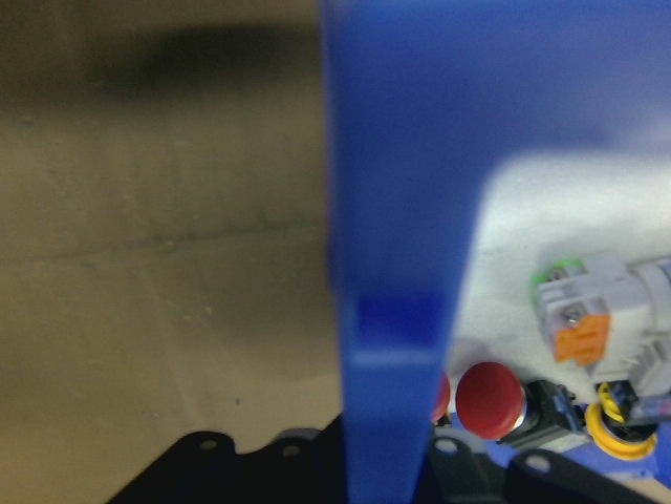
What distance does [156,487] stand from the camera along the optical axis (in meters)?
0.098

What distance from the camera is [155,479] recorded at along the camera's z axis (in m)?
0.101

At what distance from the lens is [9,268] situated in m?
0.255

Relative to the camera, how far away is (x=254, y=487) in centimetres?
9.9

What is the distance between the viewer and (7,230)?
0.804 ft
